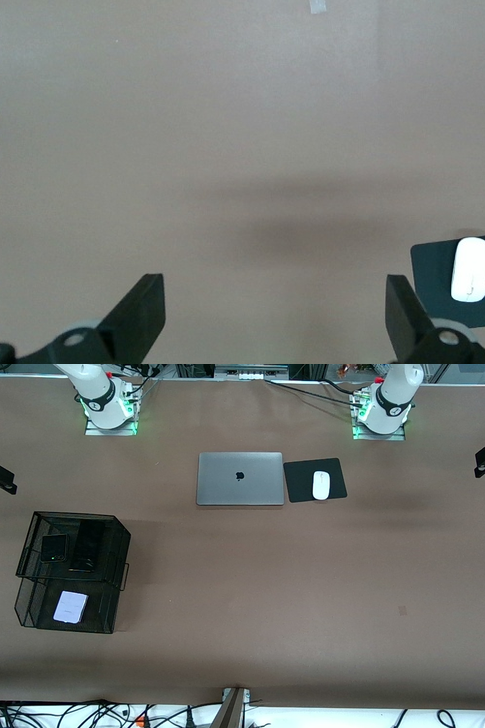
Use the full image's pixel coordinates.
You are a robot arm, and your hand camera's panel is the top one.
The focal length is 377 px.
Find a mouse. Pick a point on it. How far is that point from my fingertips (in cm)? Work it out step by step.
Where the fingertips would meet: at (275, 283), depth ≈ 16.4 cm
Mouse: at (470, 269), depth ≈ 60.7 cm
Ahead = object depth - fingertip depth = 60.7 - 16.4 = 44.3 cm
Right of the fingertips ≈ 29.0 cm
Down from the fingertips ≈ 14.6 cm
Total distance = √(ahead² + right² + down²) = √(44.3² + 29.0² + 14.6²) = 54.9 cm
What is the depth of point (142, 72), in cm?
60.6
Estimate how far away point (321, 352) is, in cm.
66.2
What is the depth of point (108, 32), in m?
0.600
